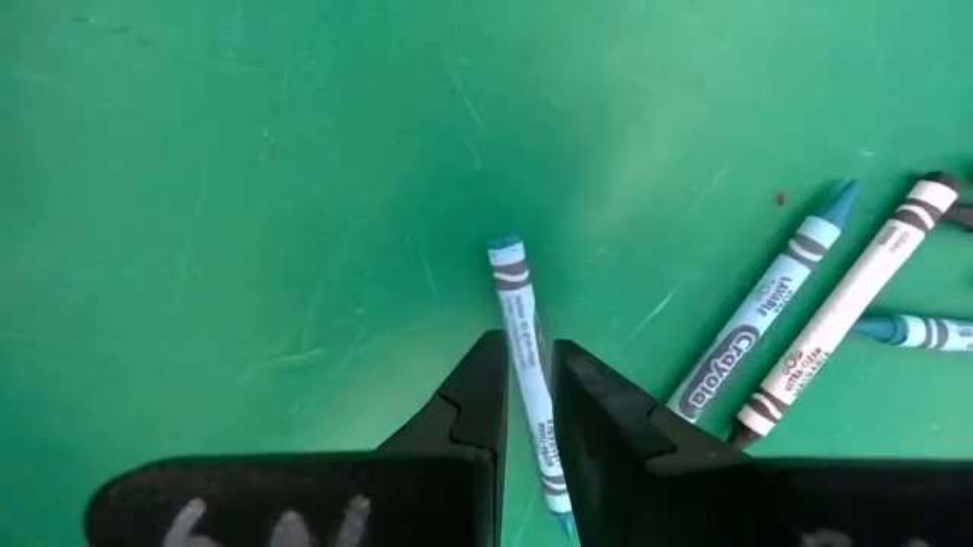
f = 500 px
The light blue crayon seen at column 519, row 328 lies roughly 11mm from the fingertips.
